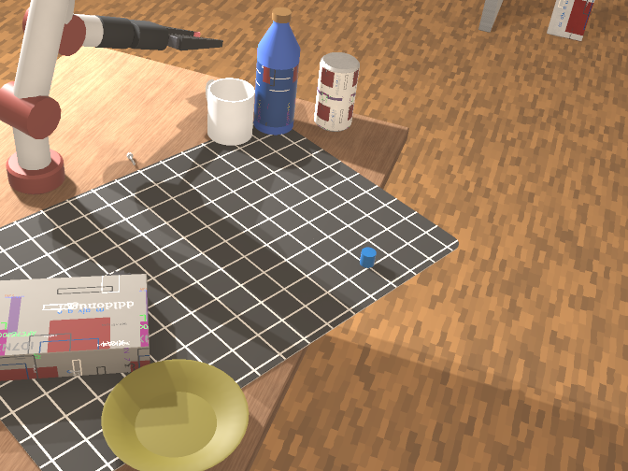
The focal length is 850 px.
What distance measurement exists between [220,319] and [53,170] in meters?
0.366

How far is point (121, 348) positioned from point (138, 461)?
14.2 cm

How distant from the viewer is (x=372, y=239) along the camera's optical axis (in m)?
1.253

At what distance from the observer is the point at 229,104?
4.439ft

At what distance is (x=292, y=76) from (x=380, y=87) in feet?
4.988

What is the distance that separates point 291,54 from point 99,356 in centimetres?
59.9

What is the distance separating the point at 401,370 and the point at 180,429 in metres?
1.008

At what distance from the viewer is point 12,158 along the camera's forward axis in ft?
4.158

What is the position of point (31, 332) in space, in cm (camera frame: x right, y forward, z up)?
(-33.0, 99.7, -11.3)

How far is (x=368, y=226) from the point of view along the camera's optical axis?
1.275 metres

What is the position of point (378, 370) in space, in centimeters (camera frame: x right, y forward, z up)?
(14.5, 189.6, -30.2)

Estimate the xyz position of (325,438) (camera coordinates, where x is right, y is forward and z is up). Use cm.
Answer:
(2.4, 174.1, -41.7)

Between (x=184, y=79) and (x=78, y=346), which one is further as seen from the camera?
(x=184, y=79)

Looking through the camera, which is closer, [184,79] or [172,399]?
[172,399]

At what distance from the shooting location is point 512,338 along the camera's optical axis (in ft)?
6.598

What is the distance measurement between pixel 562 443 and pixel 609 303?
1.625ft

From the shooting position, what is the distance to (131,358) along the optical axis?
3.295 feet

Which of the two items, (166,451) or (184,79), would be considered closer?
(166,451)

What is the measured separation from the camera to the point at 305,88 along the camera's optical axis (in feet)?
9.210

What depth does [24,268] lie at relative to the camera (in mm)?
1138

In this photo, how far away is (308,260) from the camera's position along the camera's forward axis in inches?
47.43
